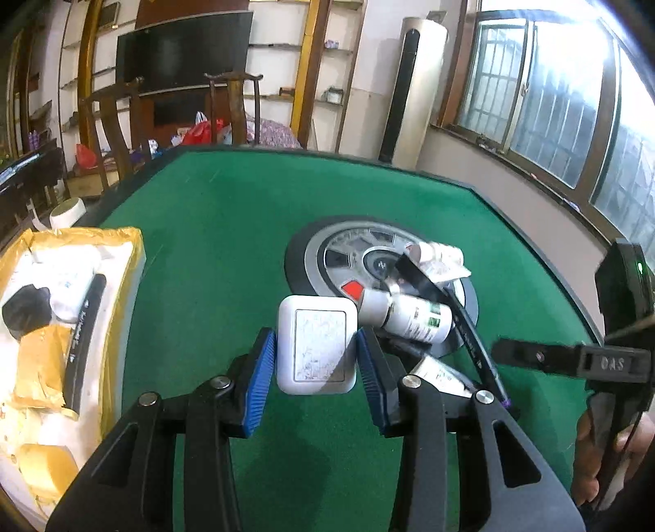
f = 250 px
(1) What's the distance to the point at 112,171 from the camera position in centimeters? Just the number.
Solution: 144.8
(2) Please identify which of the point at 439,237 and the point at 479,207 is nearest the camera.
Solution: point at 439,237
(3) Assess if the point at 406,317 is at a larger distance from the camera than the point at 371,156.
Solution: No.
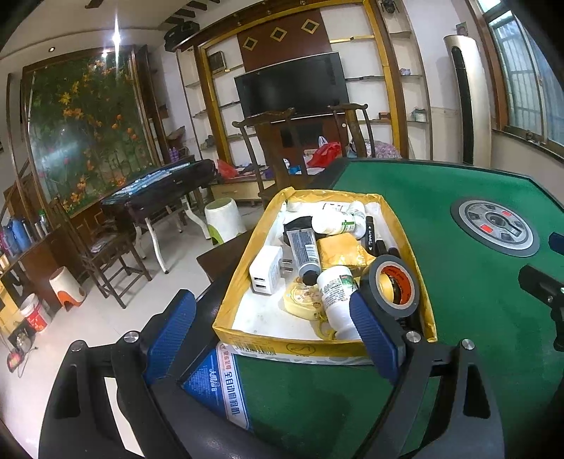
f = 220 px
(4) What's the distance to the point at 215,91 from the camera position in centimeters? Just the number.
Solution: 238.2
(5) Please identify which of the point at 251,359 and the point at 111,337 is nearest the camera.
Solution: point at 251,359
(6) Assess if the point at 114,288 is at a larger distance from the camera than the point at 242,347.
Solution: Yes.
